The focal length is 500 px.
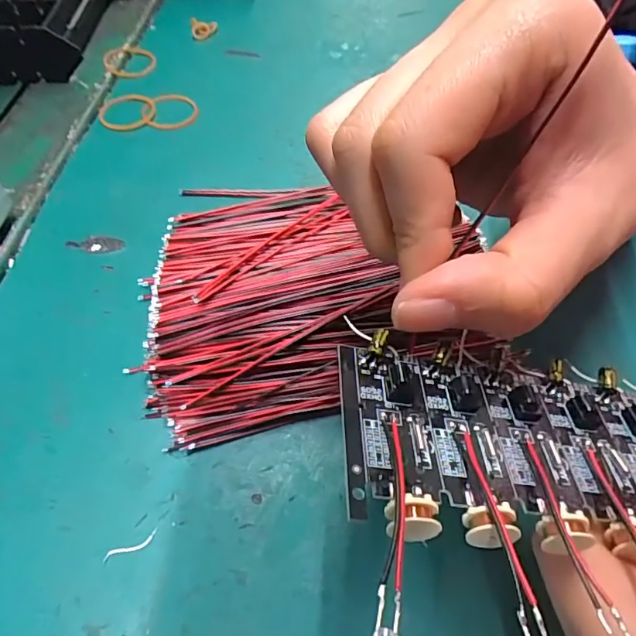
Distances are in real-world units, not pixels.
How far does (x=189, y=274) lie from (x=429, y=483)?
0.135 meters

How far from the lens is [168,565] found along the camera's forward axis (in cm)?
15.9

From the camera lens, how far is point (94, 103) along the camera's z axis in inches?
11.60

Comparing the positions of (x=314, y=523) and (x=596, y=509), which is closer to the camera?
(x=596, y=509)

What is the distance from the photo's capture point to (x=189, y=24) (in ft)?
1.137

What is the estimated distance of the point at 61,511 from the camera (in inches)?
6.61

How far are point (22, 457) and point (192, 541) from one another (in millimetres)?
70

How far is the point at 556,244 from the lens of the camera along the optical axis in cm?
10.9

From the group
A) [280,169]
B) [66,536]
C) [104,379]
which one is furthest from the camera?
[280,169]

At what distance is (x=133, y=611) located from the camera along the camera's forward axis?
0.498 ft

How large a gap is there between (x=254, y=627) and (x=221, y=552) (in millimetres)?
24

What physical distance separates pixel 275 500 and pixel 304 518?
0.011m

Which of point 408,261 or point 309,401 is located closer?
point 408,261

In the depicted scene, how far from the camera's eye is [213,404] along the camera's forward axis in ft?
0.598

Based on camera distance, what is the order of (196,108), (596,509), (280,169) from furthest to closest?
(196,108) > (280,169) > (596,509)

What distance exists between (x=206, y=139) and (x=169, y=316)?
0.136 meters

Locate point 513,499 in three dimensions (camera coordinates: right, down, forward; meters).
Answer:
(0.039, 0.036, 0.100)

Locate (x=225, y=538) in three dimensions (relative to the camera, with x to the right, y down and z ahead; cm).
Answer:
(-3.0, 7.3, 16.4)

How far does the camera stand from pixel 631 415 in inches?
4.88

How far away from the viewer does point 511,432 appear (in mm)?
112

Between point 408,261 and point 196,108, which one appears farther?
point 196,108

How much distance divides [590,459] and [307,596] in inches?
3.71

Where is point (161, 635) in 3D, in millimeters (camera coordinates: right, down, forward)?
(-47, 94, 148)
